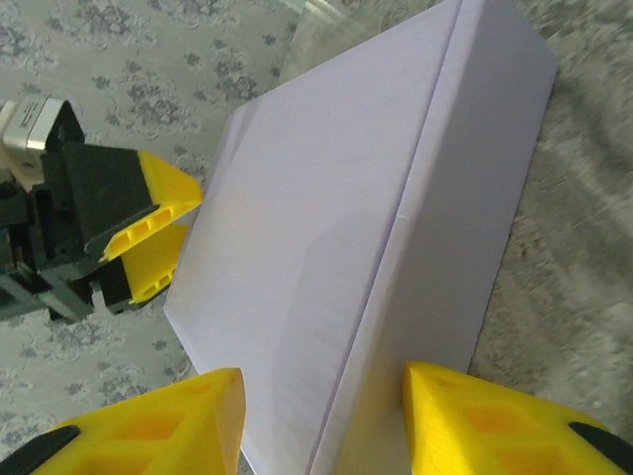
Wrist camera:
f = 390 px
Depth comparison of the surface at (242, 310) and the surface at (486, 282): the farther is the surface at (242, 310).
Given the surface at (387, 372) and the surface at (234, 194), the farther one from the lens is the surface at (234, 194).
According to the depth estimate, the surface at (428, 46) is 3.9 in from the camera.
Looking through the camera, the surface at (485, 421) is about 2.8 in away.
